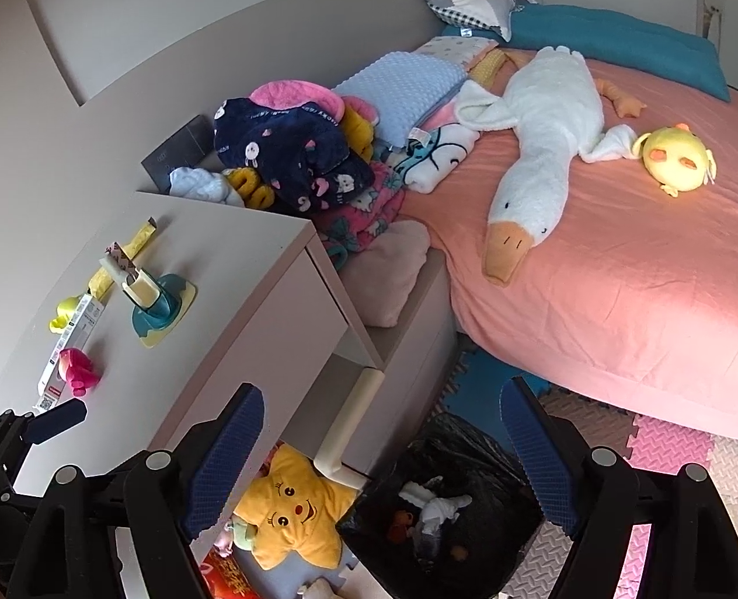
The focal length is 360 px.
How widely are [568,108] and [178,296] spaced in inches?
33.29

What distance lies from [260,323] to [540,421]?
28.7 centimetres

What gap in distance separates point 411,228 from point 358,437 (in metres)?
0.404

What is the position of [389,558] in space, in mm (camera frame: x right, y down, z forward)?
(40, 574, 642)

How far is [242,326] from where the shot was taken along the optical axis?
31.0 cm

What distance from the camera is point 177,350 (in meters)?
0.294

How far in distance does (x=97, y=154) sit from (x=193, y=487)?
0.706 meters

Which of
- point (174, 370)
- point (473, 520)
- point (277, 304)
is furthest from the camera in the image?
point (473, 520)

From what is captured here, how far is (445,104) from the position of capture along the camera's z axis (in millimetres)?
806

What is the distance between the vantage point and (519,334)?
75.2 centimetres

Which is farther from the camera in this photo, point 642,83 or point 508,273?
point 642,83

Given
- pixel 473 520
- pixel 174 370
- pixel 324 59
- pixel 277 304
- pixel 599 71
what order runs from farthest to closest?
pixel 599 71 → pixel 324 59 → pixel 473 520 → pixel 277 304 → pixel 174 370

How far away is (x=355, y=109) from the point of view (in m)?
0.660

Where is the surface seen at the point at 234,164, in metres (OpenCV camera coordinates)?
(-0.269, -0.265, 0.641)

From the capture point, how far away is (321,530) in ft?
2.524

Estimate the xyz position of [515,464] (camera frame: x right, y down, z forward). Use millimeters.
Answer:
(292, 334, 624)

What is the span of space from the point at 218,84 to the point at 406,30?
913 millimetres

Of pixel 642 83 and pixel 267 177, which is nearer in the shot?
pixel 267 177

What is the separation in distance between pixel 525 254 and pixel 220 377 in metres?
0.527

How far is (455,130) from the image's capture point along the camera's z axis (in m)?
0.767

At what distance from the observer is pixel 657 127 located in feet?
2.303

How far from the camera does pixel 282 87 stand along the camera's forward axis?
24.55 inches

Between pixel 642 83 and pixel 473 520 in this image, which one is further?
pixel 642 83
